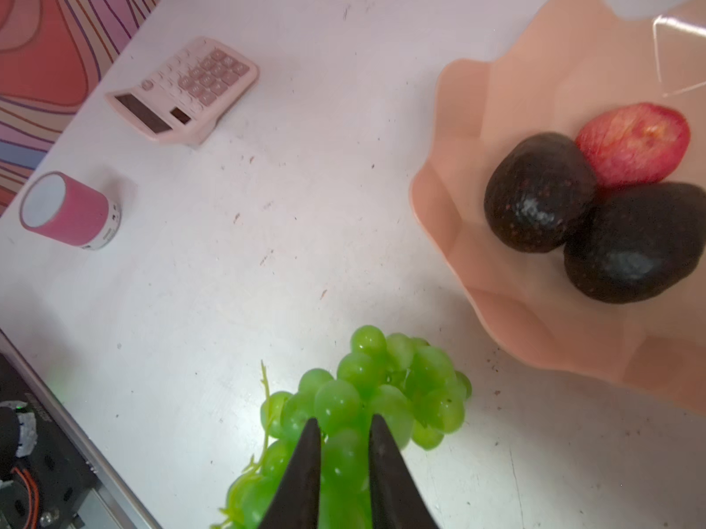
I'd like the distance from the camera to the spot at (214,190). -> I'd estimate 12.5 inches.
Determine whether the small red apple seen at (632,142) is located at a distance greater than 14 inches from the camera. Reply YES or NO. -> NO
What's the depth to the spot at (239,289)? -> About 10.9 inches from the camera.
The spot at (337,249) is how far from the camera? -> 10.6 inches, roughly.
